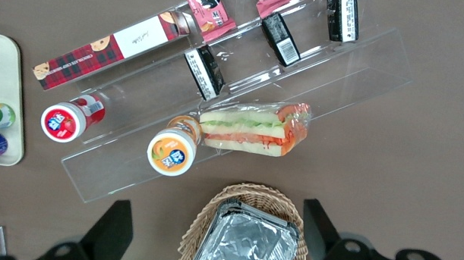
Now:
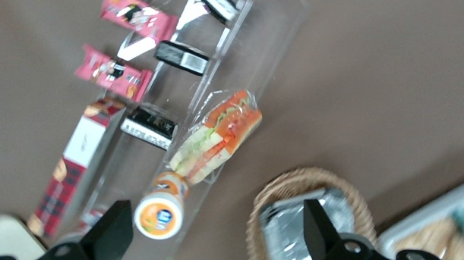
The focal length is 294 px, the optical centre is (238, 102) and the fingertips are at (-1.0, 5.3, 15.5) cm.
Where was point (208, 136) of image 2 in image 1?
[273, 126]
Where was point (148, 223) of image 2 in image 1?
[158, 152]
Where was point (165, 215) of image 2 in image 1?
[177, 156]
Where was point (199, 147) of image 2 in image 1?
[253, 127]
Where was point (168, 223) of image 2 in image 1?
[174, 164]
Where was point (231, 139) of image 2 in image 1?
[286, 142]
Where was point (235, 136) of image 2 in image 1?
[289, 141]
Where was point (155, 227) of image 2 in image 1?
[162, 159]
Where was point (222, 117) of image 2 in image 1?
[289, 117]
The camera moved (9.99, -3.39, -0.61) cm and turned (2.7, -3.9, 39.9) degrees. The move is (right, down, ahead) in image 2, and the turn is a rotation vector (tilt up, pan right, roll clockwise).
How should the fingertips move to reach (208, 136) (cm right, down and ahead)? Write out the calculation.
In image 1: (273, 126)
Lens distortion: small
Corrected for the turn = (273, 126) rotated by (-2.7, 3.9, -39.9) degrees = (304, 104)
Parallax in x = 304 − 208 = 96 px
Pixels from centre = 304 − 238 = 66 px
Depth = (focal length × move right − pixels from centre × move ahead) / parallax = (294 × 9.99 − 66 × (-0.61)) / 96 = (2937.06 − (-40.26)) / 96 = 2977.32 / 96 = 31.0 cm
Right of the camera = (x − centre x) × depth / focal length = (208 − 238) × 31.0 / 294 = -3.2 cm
Down from the camera = (y − centre y) × depth / focal length = (136 − 102) × 31.0 / 294 = 3.6 cm
From the fingertips = (right, down, depth) − fingertips = (-3.2, 3.6, 31.0) − (-1.0, 5.3, 15.5) = (-2.2, -1.7, 15.5) cm
If I closed now, would that point be between the fingertips? no
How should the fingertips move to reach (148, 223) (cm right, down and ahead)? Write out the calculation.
In image 1: (158, 152)
Lens distortion: small
Corrected for the turn = (158, 152) rotated by (-2.7, 3.9, -39.9) degrees = (232, 198)
Parallax in x = 232 − 148 = 84 px
Pixels from centre = 232 − 238 = -6 px
Depth = (focal length × move right − pixels from centre × move ahead) / parallax = (294 × 9.99 − (-6) × (-0.61)) / 84 = (2937.06 − 3.66) / 84 = 2933.4 / 84 = 34.9 cm
Right of the camera ≈ -10.9 cm
Down from the camera ≈ 14.7 cm
From the fingertips = (right, down, depth) − fingertips = (-10.9, 14.7, 34.9) − (-1.0, 5.3, 15.5) = (-9.9, 9.4, 19.4) cm
If I closed now, would that point be between the fingertips? no
